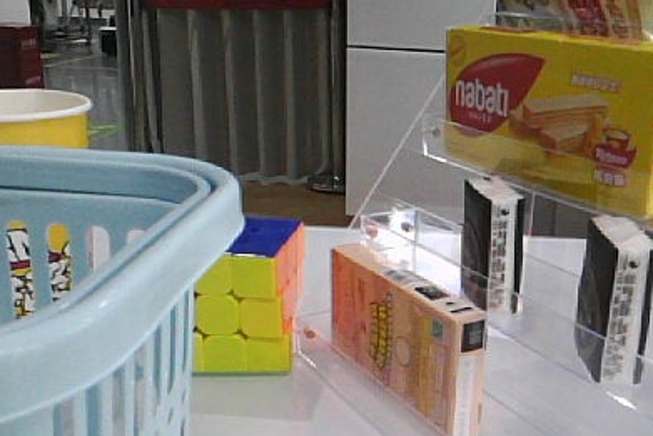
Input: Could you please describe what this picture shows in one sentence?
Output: A light blue basket stands on a white table near a colourful puzzle cube, with several packaged items on a clear display rack to the right.
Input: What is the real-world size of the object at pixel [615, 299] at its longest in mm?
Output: ~83 mm.
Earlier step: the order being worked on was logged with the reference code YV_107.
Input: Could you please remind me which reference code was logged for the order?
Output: YV_107
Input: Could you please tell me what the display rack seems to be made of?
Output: It seems to be made of clear plastic.
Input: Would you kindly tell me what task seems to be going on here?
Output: Possibly collecting items into a basket
